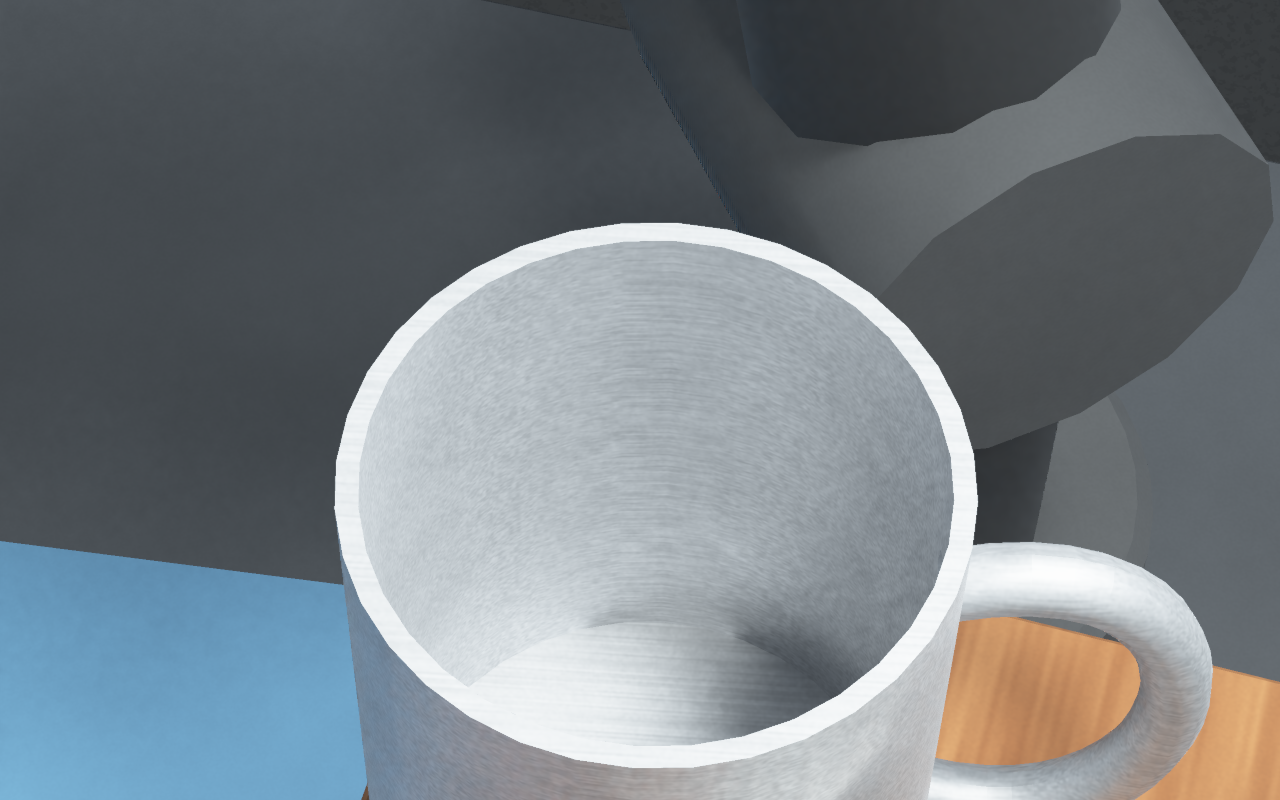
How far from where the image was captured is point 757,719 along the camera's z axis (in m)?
0.54

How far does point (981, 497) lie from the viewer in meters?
0.72

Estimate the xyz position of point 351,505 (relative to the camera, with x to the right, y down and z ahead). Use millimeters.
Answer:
(-37, 13, 440)

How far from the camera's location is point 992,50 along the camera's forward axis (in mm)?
587

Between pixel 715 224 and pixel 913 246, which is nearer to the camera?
pixel 913 246

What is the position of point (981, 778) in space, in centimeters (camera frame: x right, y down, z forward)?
(5.0, 5.5, 50.7)

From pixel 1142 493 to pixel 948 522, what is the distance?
329 mm

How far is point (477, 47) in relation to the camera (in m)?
0.88

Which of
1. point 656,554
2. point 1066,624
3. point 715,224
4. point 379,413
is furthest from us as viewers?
point 715,224

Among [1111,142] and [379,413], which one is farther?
[1111,142]

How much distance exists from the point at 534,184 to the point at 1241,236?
25.7cm

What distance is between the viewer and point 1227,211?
2.079 feet

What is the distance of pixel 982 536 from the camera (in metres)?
0.73

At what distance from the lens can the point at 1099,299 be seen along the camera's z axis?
0.64 meters

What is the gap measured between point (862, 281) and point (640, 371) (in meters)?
0.13

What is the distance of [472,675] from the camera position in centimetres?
54.1

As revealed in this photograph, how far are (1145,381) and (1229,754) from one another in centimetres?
29.3

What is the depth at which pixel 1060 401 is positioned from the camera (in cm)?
66.6

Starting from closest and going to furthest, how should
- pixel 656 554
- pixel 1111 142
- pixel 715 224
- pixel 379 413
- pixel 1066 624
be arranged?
pixel 379 413 → pixel 656 554 → pixel 1111 142 → pixel 1066 624 → pixel 715 224

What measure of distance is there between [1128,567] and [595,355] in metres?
0.08

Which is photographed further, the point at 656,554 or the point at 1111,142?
the point at 1111,142

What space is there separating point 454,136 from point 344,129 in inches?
1.09

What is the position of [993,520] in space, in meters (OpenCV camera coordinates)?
(0.074, 0.025, 0.729)
